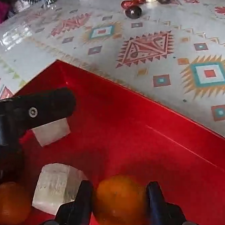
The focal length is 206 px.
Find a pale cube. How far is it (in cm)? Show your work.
Pixel: (51, 132)
Edges: (35, 138), (69, 127)
Apparent size = √((69 - 35)² + (138 - 127)²) = 36 px
Actual size ≈ 3.1 cm
Depth = focal length × actual size / apparent size = 206 × 3.1 / 36 = 17.7 cm
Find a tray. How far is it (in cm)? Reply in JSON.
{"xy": [188, 157], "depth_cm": 15.1}
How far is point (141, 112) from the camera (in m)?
0.16
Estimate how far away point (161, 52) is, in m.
0.24
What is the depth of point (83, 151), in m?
0.17
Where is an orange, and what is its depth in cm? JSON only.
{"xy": [119, 205], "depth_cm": 10.6}
